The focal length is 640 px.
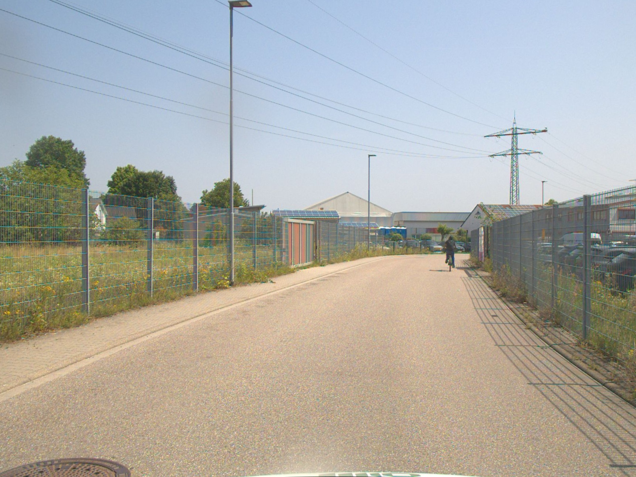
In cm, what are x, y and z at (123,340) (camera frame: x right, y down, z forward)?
(-267, 134, 890)

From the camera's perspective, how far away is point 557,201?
11712 millimetres

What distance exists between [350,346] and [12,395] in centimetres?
442

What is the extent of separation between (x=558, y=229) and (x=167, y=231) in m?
8.03

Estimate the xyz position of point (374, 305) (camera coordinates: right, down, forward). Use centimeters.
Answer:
(125, 141, 1414)

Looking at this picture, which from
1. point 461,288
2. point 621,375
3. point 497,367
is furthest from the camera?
point 461,288

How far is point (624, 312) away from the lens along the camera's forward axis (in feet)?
25.9

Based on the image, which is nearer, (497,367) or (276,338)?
(497,367)

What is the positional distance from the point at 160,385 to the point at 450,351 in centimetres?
397

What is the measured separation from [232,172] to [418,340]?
971 centimetres

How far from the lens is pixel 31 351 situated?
8.03 m

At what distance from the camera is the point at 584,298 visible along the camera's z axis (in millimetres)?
9553

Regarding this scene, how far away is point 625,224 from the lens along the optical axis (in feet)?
25.6

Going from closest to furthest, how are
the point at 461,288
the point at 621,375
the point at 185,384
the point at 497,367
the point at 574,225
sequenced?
the point at 185,384
the point at 621,375
the point at 497,367
the point at 574,225
the point at 461,288

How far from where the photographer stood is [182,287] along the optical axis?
15.7 meters

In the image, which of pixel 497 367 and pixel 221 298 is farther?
pixel 221 298

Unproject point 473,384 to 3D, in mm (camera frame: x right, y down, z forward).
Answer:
(1626, 1459, 6679)

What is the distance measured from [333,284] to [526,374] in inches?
496

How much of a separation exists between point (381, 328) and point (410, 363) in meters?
3.00

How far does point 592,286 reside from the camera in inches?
365

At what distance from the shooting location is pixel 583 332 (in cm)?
971

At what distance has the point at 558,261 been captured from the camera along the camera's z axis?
11.6m

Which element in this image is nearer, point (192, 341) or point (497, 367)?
point (497, 367)
